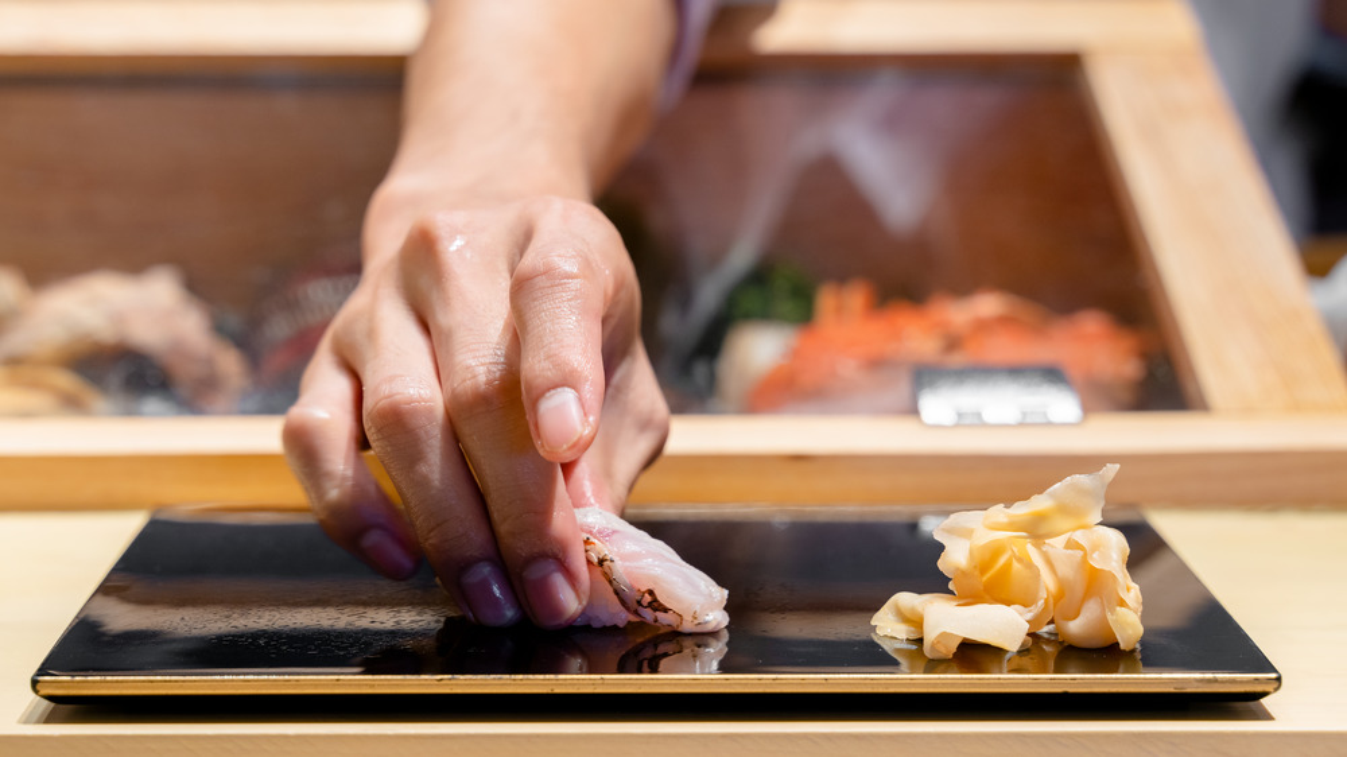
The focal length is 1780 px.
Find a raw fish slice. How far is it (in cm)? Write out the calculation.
Location: (644, 579)
Endpoints: (575, 519), (724, 627)
Span in the image = √((724 − 575)² + (627 − 519)²) = 184 px
Real span ≈ 4.3 cm
Distance from the camera = focal length × real span / span in the image = 1780 × 4.3 / 184 = 41.6 cm
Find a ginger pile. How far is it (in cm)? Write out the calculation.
Location: (1027, 575)
Endpoints: (870, 621), (1126, 548)
Span in the image = √((1126 − 870)² + (621 − 548)²) = 266 px
Real span ≈ 6.1 cm
Distance from the camera = focal length × real span / span in the image = 1780 × 6.1 / 266 = 40.8 cm
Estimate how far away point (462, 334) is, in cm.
43.5
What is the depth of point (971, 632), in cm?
39.8
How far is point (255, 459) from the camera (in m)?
0.535
